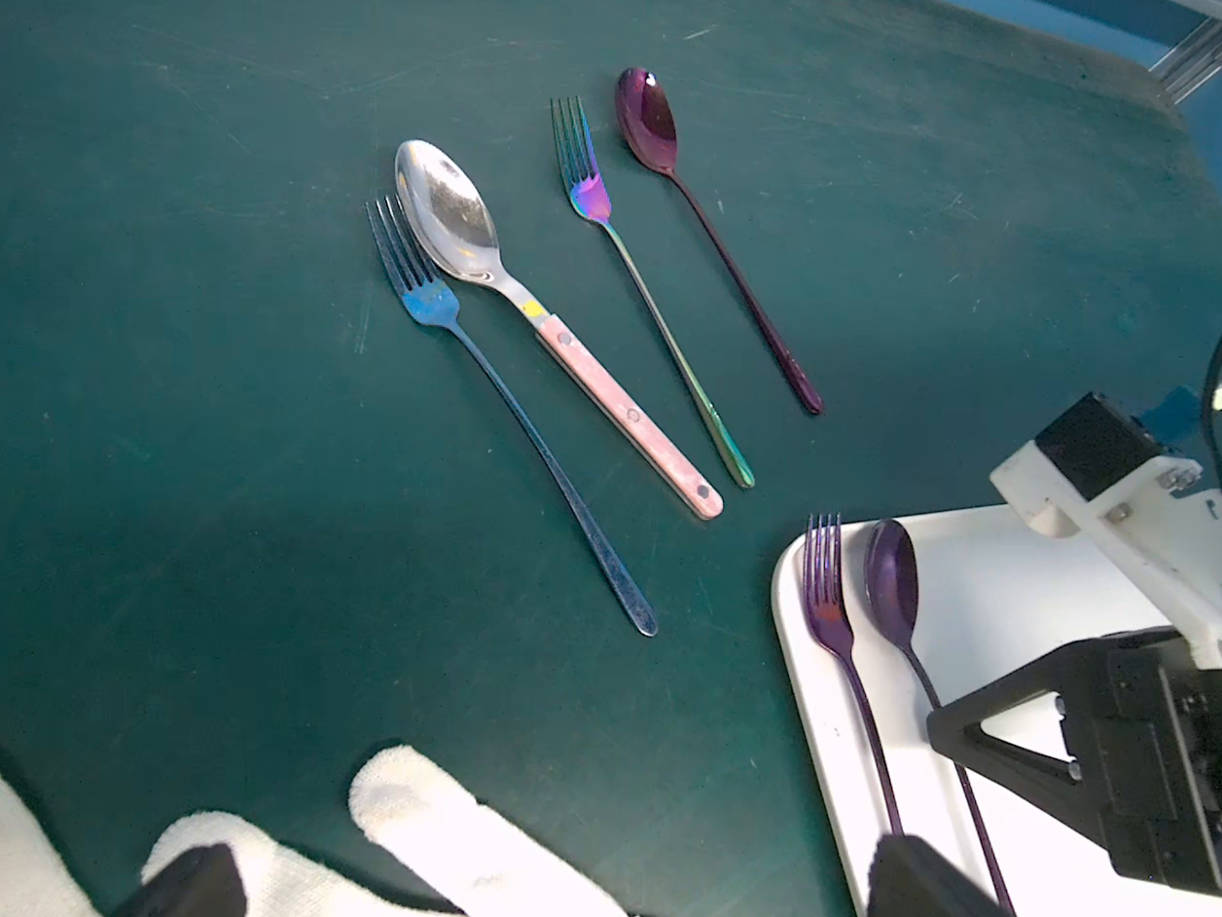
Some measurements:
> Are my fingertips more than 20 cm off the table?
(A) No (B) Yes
A
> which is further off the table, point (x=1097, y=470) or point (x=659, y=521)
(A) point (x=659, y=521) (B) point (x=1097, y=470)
B
